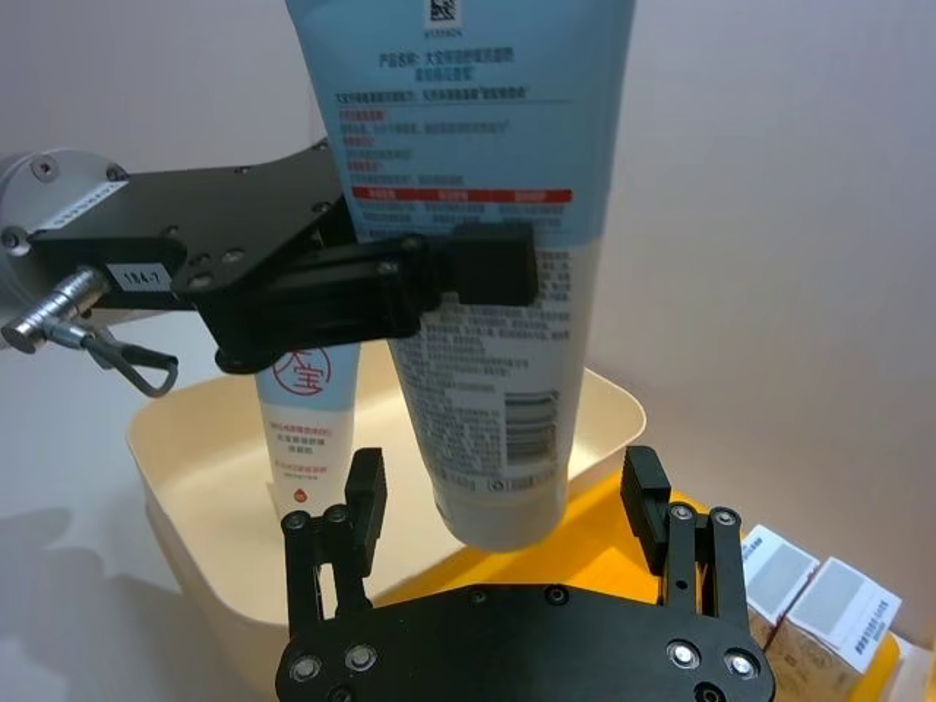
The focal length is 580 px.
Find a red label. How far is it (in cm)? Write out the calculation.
Position in the image: (303, 372)
Opposite edges: (274, 372), (329, 372)
Size in pixels = 329 - 274 = 55 px
Real size ≈ 3.7 cm
Distance from the camera = focal length · real size / size in pixels = 580 · 3.7 / 55 = 39.0 cm
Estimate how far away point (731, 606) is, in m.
0.127
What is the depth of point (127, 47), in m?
0.599
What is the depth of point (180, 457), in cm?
46.3
